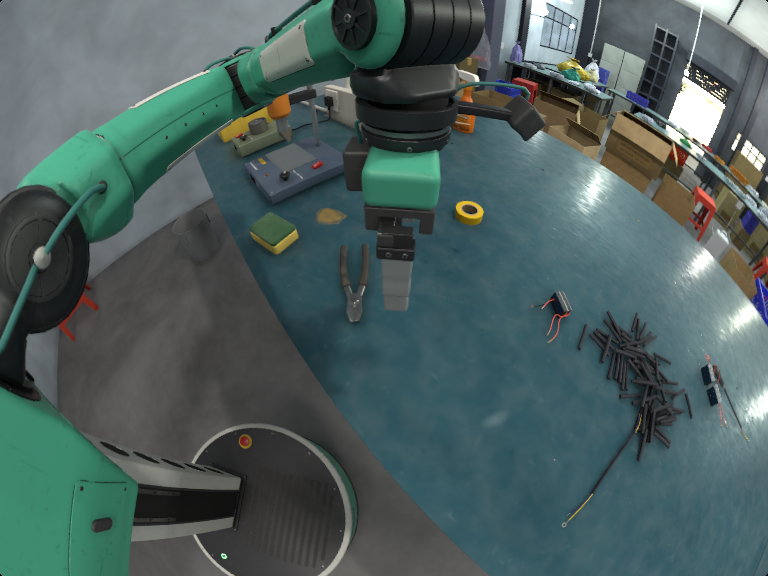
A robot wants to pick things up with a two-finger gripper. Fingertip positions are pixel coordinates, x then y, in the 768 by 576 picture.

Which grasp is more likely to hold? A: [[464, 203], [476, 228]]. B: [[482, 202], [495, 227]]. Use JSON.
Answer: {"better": "A", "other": "misses"}

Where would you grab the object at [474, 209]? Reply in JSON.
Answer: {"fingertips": [[451, 210], [486, 219]]}

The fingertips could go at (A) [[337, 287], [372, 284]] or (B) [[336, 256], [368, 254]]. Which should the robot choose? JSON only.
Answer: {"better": "A", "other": "off_balance"}

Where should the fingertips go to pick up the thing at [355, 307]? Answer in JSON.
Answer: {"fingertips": [[335, 283], [374, 280]]}

